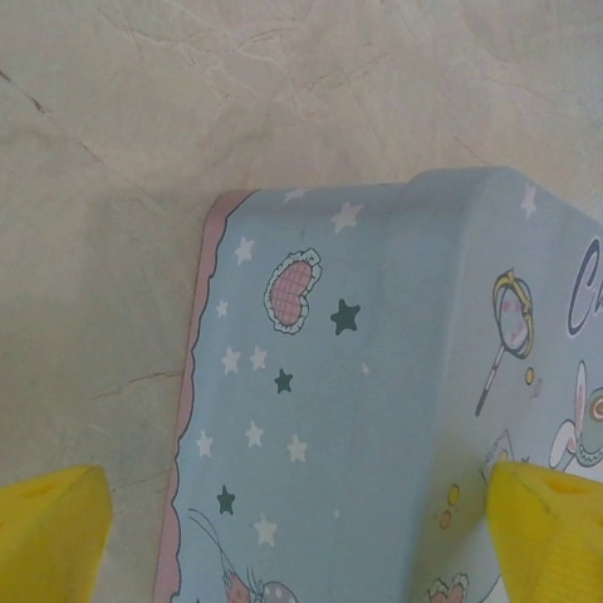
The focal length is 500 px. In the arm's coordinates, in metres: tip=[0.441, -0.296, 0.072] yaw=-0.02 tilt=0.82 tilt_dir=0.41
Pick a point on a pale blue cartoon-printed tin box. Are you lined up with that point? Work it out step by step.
Pale blue cartoon-printed tin box: pixel (397, 338)
Where the gripper would land if lowered vertically: (296, 489)
Offset right in the image ≈ 0.005 m
Offset up in the image ≈ 0.031 m
Image right, in the arm's axes = (cos(yaw), sin(yaw)) = (cos(-0.02), sin(-0.02)) = (1.000, -0.020)
Image up, in the arm's axes = (-sin(yaw), cos(yaw)) = (0.020, 1.000)
Move = offset right · image right + offset up · image up = 0.005 · (1.000, -0.020) + 0.031 · (0.020, 1.000) = (0.006, 0.031) m
Goal = tip + move = (0.441, -0.296) + (0.006, 0.031) = (0.447, -0.265) m
Length of the move = √(0.006² + 0.031²) = 0.032 m
Lined up (within 0.02 m)? 0.032 ≥ 0.02, so no
